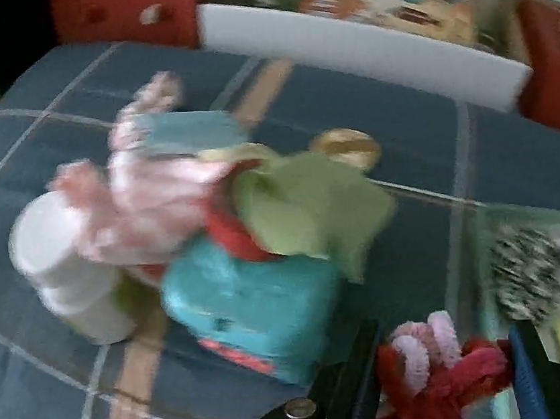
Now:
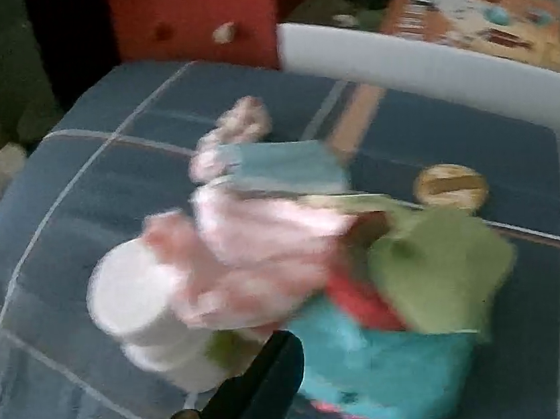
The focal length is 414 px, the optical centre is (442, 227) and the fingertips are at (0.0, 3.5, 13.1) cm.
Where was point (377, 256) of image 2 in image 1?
[242, 191]
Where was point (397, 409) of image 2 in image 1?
[264, 335]
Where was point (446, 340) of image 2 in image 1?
[310, 270]
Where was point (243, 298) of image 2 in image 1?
[134, 234]
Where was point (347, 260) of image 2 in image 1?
[221, 198]
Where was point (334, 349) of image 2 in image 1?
[211, 280]
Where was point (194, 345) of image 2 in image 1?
[99, 287]
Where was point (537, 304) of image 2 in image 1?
[422, 256]
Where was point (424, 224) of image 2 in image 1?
[290, 165]
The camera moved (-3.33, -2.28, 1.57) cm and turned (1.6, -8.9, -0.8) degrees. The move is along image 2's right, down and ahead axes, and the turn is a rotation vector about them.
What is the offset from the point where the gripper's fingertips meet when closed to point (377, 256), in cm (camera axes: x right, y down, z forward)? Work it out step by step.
Match in image 1: (242, 191)
Lens distortion: too large to triangulate
Depth ≈ 15.2 cm
Right of the camera = (x - centre x) · depth / focal length = (377 - 442) · 15.2 / 414 = -2.4 cm
Down from the camera = (y - centre y) · depth / focal length = (256 - 227) · 15.2 / 414 = 1.1 cm
Offset = (right, down, depth) - fingertips = (-2.4, 1.1, 15.2) - (0.0, 3.5, 13.1) = (-2.4, -2.4, 2.1) cm
Is that point where the fingertips would close? no
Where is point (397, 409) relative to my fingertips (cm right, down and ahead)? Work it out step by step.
Match in image 1: (264, 335)
Lens distortion: noticeable, but triangulation still works here
With the camera's turn undone = (264, 335) rotated by (-1.6, 8.9, 0.8) degrees = (334, 340)
Parallax in y = 340 - 409 = -69 px
Pixels from centre = 340 - 227 = 113 px
Depth = (focal length · move down - pixels from centre · move ahead) / parallax = (414 · (-2.28) - 113 · 1.57) / (-69) = (-943.92 - 177.41) / (-69) = -1121.33 / (-69) = 16.3 cm
Right of the camera ≈ -1.9 cm
Down from the camera ≈ 7.7 cm
Offset = (right, down, depth) - fingertips = (-1.9, 7.7, 16.3) - (0.0, 3.5, 13.1) = (-1.9, 4.2, 3.2) cm
Is that point where the fingertips would close? no
